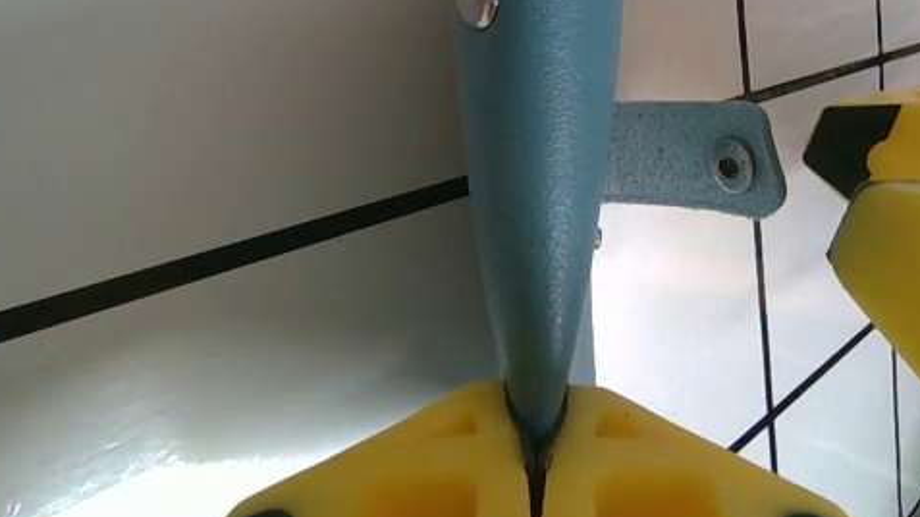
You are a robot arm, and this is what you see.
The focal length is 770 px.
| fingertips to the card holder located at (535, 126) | 4.1 cm |
